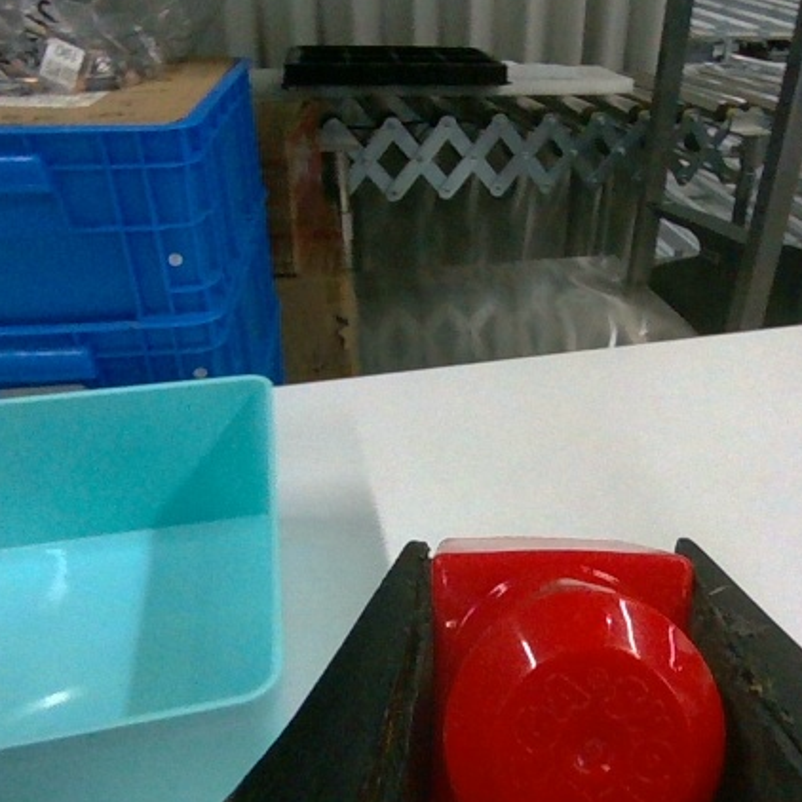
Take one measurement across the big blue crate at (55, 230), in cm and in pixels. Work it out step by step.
Physical size ≈ 15.6 cm
Endpoints: (42, 127), (68, 321)
Size in the image = √((68 - 42)² + (321 - 127)²) = 196 px
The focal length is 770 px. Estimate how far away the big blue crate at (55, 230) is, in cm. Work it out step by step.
Distance from the camera = focal length · physical size / size in the image = 770 · 15.6 / 196 = 61.3 cm
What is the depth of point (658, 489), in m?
0.558
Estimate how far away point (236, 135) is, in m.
0.778
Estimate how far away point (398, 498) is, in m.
0.526
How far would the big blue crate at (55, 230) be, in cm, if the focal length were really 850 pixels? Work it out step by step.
Distance from the camera = focal length · physical size / size in the image = 850 · 15.6 / 196 = 67.7 cm
